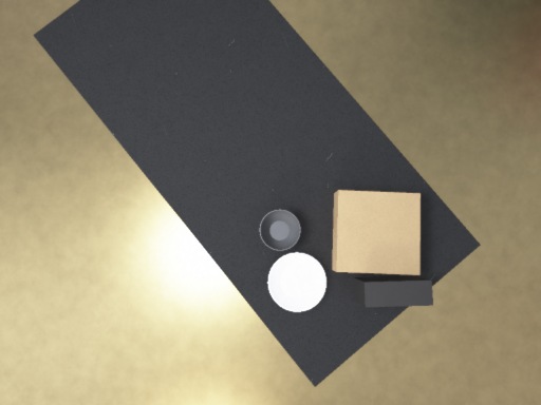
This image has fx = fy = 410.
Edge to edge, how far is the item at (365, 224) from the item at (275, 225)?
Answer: ~86 mm
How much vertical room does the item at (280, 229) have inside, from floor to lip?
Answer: ~50 mm
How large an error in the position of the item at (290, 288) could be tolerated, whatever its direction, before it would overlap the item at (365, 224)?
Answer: ~22 mm
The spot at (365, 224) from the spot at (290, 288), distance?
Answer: ~245 mm
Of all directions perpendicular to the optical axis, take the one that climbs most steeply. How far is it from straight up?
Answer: ~84°
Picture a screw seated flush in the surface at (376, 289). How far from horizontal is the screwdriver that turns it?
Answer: ~90°
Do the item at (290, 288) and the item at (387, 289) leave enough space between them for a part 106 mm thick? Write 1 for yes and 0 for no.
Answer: 0
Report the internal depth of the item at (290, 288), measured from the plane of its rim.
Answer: ~16 mm
